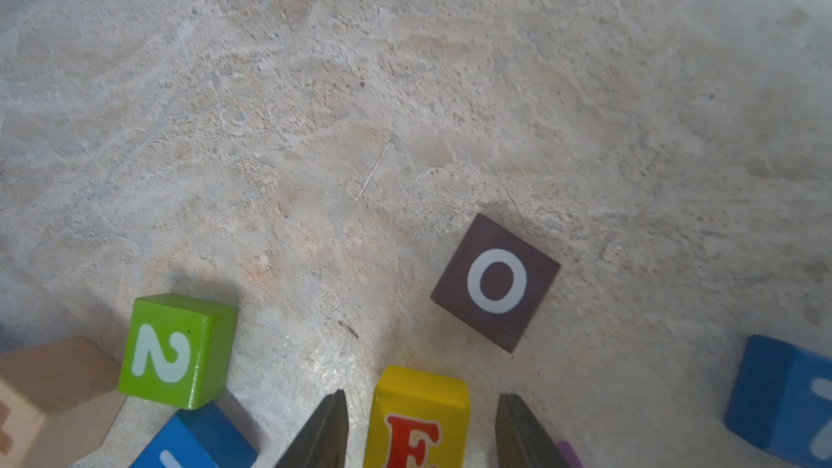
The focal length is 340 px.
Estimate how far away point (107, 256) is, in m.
0.14
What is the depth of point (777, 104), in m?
0.12
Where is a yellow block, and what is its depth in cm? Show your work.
Location: (421, 403)
Edges: (369, 428), (465, 442)
Span in the image = sqrt((465 - 369)^2 + (442 - 428)^2) = 97 px
Actual span: about 2.8 cm
Depth = focal length * actual span / span in the image = 340 * 2.8 / 97 = 9.8 cm
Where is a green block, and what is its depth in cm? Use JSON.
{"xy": [182, 329], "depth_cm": 11.4}
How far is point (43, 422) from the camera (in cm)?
10.1
